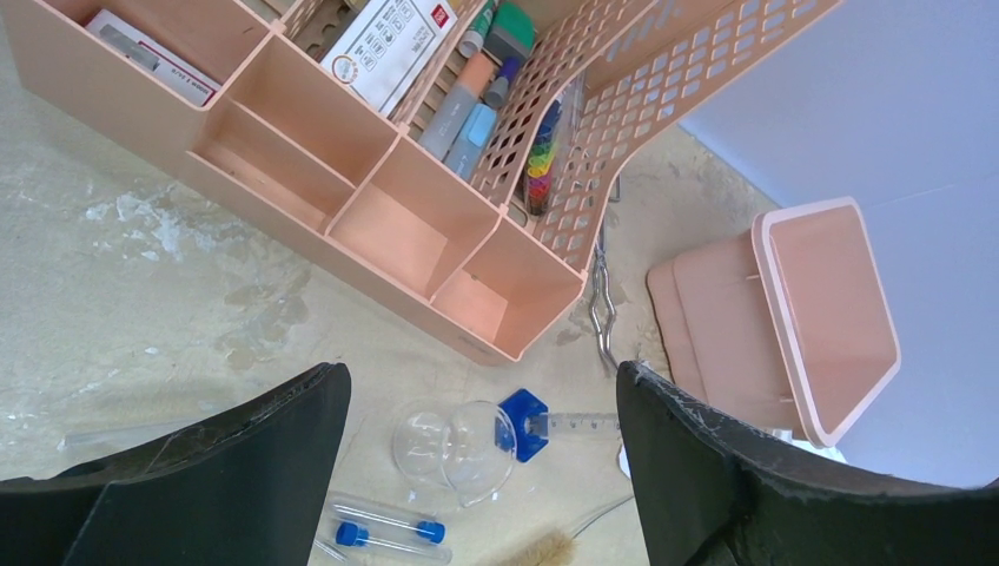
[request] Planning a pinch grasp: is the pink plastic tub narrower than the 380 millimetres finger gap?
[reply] Yes
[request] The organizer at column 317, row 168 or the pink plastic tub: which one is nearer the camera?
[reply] organizer
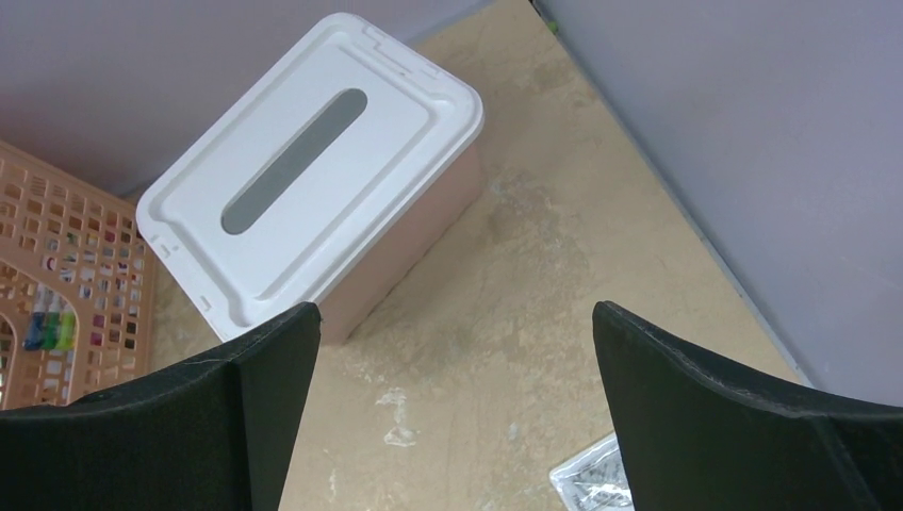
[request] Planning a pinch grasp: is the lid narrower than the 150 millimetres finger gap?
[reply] No
